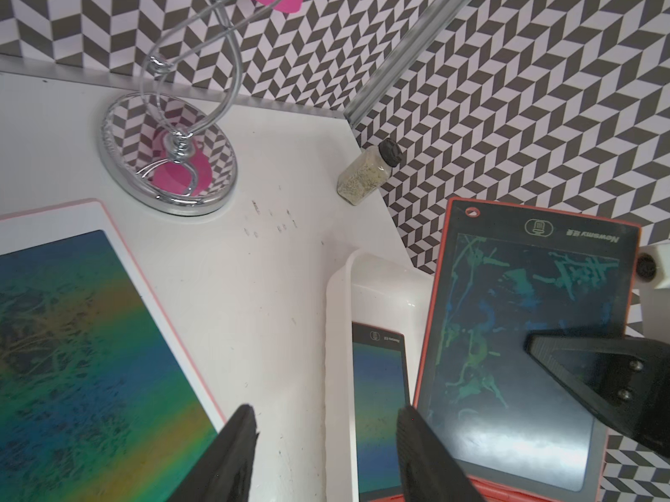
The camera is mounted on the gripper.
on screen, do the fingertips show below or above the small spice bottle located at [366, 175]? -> The fingertips appear below the small spice bottle located at [366, 175] in the camera image.
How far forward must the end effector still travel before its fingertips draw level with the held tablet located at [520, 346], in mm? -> I'd say 104 mm.
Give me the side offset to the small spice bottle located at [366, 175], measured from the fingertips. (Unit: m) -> It comes to 0.099 m to the right.
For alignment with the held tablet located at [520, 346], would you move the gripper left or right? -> It's right for the held tablet located at [520, 346].
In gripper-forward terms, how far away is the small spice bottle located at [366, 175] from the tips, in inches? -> 16.9 in or so.
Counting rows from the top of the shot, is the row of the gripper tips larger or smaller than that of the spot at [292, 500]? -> The row number is smaller for the gripper tips.
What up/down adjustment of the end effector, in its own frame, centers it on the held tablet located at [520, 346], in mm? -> You'd move 62 mm down.
